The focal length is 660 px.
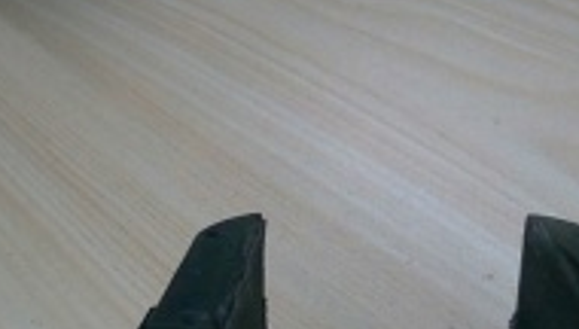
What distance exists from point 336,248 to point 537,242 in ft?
0.291

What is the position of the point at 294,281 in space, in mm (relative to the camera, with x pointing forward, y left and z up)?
(171, -1, -31)

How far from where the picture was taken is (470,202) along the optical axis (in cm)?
17.5

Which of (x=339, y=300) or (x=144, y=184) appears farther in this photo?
(x=144, y=184)

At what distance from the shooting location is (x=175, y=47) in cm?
24.2

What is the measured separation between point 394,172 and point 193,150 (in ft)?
0.208

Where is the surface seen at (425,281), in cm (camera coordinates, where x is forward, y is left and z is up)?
(16.3, -3.4, -3.0)

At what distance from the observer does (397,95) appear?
0.672 ft

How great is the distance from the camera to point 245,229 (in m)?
0.095

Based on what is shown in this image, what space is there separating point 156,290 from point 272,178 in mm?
46

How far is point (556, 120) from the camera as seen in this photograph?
0.186m

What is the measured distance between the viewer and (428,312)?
0.158 m

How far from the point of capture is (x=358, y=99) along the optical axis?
0.207m

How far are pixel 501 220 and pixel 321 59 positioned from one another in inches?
3.34

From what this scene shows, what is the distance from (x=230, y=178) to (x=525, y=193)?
8.4cm

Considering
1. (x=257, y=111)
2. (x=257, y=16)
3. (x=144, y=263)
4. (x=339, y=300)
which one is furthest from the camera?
(x=257, y=16)

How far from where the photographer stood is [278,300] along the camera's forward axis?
169mm

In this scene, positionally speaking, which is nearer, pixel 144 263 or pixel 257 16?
pixel 144 263

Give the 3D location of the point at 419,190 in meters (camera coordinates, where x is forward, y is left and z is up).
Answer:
(0.181, -0.036, -0.007)

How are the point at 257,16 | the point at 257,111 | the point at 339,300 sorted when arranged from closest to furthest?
the point at 339,300 → the point at 257,111 → the point at 257,16

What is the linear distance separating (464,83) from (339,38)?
0.156 feet

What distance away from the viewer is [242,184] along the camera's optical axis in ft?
0.643

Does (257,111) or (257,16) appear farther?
(257,16)
